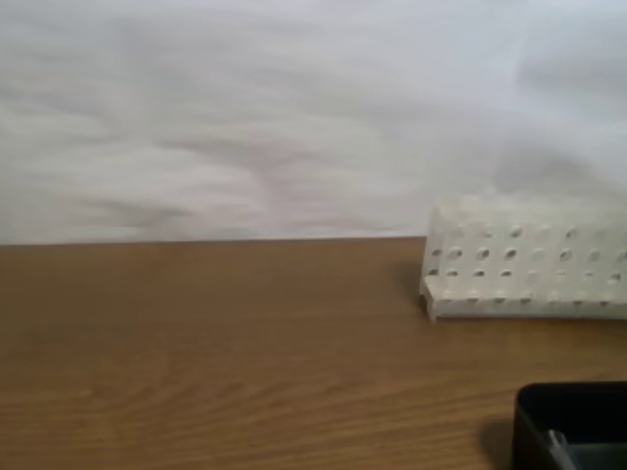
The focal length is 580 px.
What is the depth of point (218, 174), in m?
0.603
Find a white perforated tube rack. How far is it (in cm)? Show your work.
Location: (546, 256)
Opposite edges: (547, 316), (550, 196)
Apparent size = sqrt((550 - 547)^2 + (316 - 196)^2) = 120 px
Real size ≈ 10.0 cm
Distance from the camera = focal length * real size / apparent size = 580 * 10.0 / 120 = 48.3 cm
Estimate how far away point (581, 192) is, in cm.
62.2
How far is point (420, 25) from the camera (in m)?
0.533
